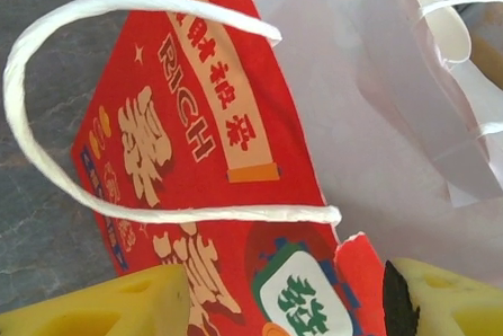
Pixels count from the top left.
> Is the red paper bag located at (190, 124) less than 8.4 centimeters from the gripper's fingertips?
Nope.
